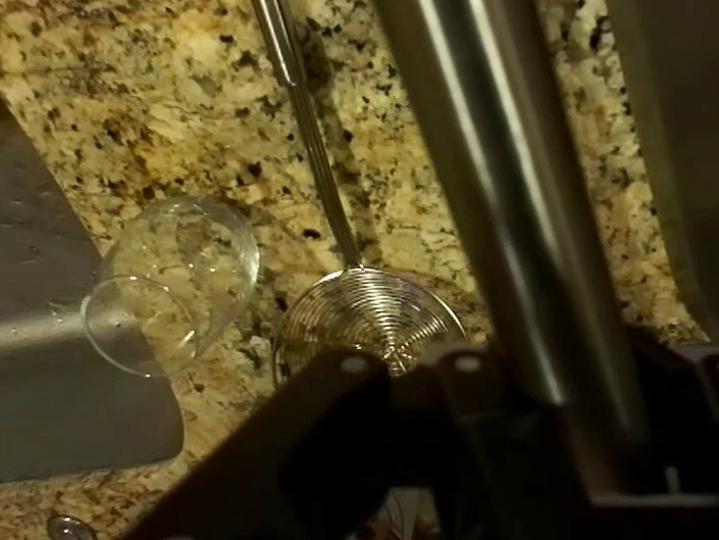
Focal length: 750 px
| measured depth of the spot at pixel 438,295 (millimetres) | 501 |
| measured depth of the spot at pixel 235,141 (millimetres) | 475 |
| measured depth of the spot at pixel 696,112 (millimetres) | 380 |
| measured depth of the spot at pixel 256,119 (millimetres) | 464 |
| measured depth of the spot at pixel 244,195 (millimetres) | 495 |
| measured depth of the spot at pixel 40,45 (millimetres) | 472 |
